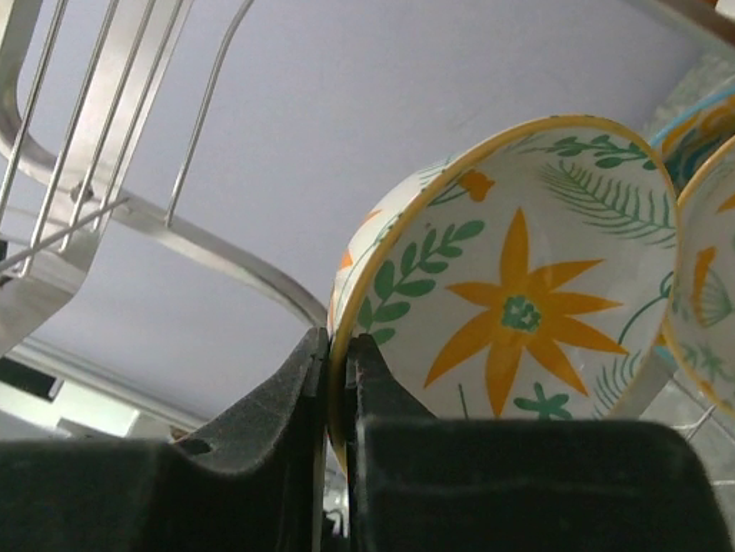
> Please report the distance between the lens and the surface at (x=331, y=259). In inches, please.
28.7 inches
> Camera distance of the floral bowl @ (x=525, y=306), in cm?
19.4 centimetres
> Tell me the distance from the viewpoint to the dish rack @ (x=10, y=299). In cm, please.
24.2 centimetres
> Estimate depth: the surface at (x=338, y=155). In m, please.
0.643 metres
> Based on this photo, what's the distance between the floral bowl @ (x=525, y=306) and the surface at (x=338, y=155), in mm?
481 millimetres
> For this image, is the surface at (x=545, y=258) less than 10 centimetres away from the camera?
No
